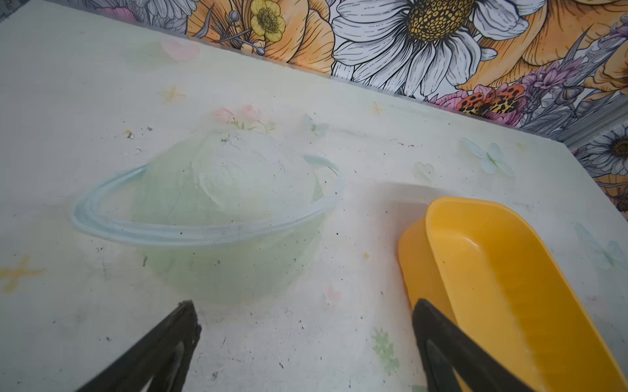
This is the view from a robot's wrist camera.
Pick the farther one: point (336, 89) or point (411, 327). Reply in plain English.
My answer is point (336, 89).
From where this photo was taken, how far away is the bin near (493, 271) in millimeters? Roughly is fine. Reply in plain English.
It's about 290 mm away.
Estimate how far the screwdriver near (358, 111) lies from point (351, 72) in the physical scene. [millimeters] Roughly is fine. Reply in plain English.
I can't see the screwdriver here.
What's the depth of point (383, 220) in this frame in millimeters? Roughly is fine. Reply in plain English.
I'd estimate 289 mm.
